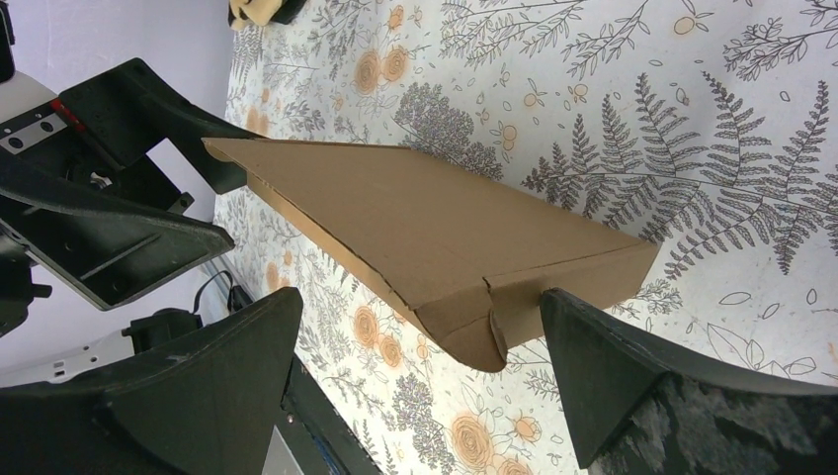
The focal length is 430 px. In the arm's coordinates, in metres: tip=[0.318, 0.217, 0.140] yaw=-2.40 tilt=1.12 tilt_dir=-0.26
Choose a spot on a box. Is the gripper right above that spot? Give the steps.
Box: at (455, 244)
Spot straight below the gripper: (600, 271)
Gap right in the picture: about -0.004 m
Gap up in the picture: about 0.017 m
Picture right, in the arm's axes = (cos(yaw), sin(yaw)) = (cos(-2.40), sin(-2.40)) = (-0.737, -0.675)
Picture up, in the arm's axes = (-sin(yaw), cos(yaw)) = (0.675, -0.737)
Move = gap right * picture right + gap up * picture up = -0.004 * (-0.737, -0.675) + 0.017 * (0.675, -0.737) = (0.014, -0.010) m
Goal = tip + move = (0.318, 0.217) + (0.014, -0.010) = (0.332, 0.207) m
Length of the move = sqrt(0.014^2 + (-0.010)^2) = 0.017 m
Lined up (within 0.02 m)? 0.017 < 0.02, so yes
